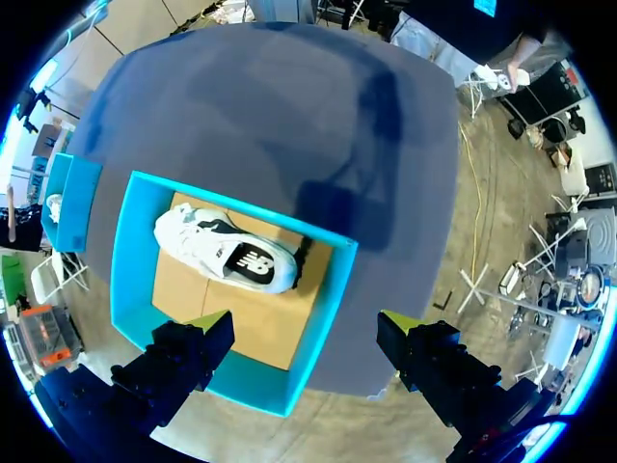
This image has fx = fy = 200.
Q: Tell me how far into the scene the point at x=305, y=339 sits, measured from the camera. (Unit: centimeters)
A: Approximately 32.1 cm
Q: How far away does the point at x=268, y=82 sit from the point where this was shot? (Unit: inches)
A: Approximately 15.0 in
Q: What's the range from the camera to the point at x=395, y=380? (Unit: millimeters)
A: Approximately 1166 mm
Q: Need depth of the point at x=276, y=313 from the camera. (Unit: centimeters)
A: Approximately 36.7 cm
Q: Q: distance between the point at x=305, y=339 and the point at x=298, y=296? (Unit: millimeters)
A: Approximately 82 mm
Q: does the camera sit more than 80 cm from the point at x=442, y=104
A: No
